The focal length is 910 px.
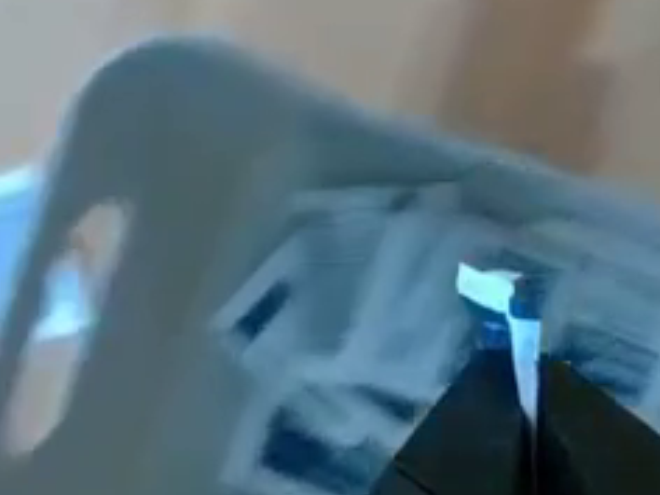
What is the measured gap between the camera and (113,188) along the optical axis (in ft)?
0.639

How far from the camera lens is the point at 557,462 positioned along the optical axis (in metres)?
0.079

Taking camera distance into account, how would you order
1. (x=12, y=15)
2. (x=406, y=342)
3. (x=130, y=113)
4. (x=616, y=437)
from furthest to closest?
(x=12, y=15) > (x=406, y=342) > (x=130, y=113) > (x=616, y=437)

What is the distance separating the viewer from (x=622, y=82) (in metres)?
0.231

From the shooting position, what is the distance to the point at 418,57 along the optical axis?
0.246 meters

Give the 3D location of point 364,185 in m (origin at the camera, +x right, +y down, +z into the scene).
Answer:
(0.010, -0.017, 0.246)

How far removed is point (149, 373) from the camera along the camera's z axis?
24.4 cm

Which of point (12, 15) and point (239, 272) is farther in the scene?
point (12, 15)

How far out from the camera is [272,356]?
0.789 ft

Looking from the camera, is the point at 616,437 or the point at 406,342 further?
the point at 406,342

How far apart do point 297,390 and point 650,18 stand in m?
0.135

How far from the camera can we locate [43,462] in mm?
212

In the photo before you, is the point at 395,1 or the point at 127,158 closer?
the point at 127,158

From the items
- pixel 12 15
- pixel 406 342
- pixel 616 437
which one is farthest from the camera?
pixel 12 15

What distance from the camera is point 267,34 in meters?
0.258

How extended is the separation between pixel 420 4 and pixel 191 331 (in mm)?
109

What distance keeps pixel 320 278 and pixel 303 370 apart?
25 mm

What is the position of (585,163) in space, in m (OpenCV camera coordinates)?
(0.068, -0.022, 0.234)

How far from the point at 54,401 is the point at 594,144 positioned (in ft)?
0.562

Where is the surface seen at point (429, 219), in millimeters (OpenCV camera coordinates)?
(27, -7, 240)

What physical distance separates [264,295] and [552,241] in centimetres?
7.7

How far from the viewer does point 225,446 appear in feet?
0.830
